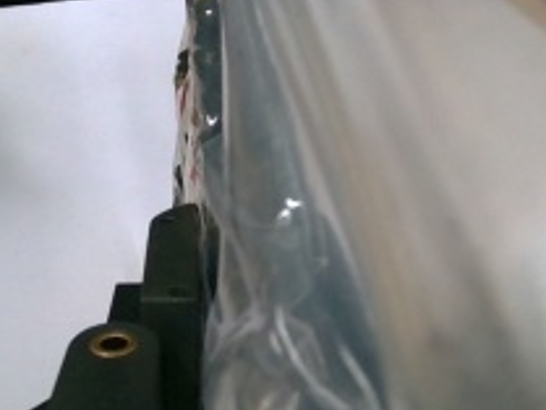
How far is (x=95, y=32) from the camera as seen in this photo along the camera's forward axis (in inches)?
18.97

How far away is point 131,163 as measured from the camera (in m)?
0.38

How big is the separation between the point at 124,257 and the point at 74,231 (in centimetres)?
3.8

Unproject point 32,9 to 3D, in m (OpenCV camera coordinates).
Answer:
(-0.220, -0.180, 0.497)

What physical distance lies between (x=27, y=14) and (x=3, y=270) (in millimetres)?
284

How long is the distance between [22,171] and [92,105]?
3.17 inches

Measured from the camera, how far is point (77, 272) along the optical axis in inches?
12.46

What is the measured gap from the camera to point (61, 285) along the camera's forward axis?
0.31 meters

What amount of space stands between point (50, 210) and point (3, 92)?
0.13 m

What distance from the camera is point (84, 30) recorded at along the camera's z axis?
48.2 centimetres

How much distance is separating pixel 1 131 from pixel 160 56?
0.484ft

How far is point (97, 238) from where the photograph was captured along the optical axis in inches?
13.16

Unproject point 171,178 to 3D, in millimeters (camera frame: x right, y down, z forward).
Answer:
(-69, -17, 375)

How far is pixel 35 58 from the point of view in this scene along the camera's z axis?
1.473ft

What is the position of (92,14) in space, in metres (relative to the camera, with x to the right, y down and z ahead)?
(-0.164, -0.174, 0.500)

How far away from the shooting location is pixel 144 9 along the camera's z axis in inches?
20.28

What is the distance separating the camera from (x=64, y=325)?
0.960ft
